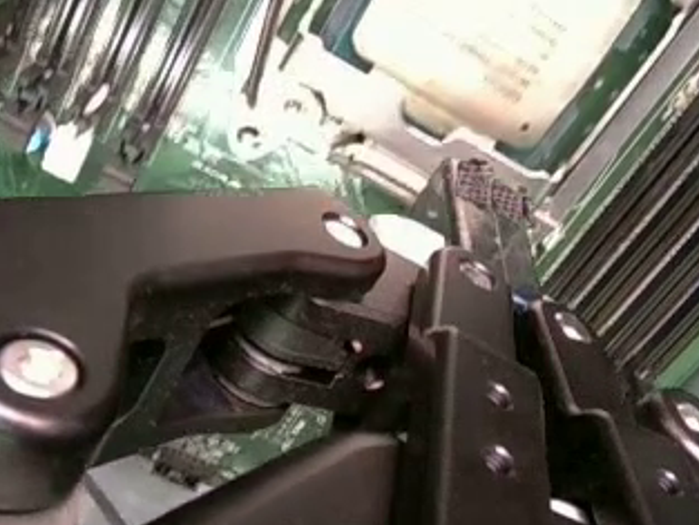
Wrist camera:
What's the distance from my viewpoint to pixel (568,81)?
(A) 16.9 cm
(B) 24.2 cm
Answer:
A
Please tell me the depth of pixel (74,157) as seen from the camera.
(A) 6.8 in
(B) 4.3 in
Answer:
A
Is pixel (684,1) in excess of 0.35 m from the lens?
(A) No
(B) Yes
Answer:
A
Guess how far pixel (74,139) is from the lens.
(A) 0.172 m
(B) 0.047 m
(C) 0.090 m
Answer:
A
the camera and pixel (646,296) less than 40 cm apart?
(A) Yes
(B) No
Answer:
A
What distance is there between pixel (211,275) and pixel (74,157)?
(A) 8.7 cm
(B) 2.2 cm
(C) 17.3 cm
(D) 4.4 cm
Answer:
A
